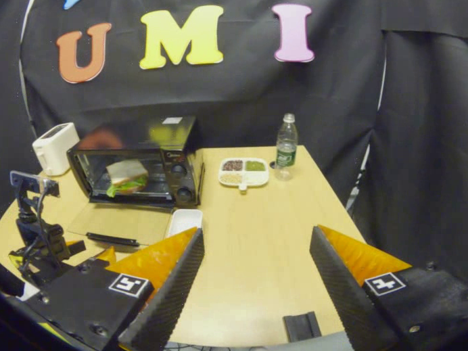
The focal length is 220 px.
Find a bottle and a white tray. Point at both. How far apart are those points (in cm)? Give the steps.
Bottle: pixel (287, 137), depth ≈ 61.0 cm
White tray: pixel (241, 178), depth ≈ 66.1 cm
Difference in the image plane ≈ 18.9 cm
Depth difference = 66.1 − 61.0 = 5.1 cm
Distance = √(difference in the image plane² + depth difference²) = √(18.9² + 5.1²) = 19.6 cm
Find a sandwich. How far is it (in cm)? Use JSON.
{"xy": [127, 171], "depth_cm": 54.1}
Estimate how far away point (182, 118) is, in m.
0.661
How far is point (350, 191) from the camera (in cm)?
112.1
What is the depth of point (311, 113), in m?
0.900
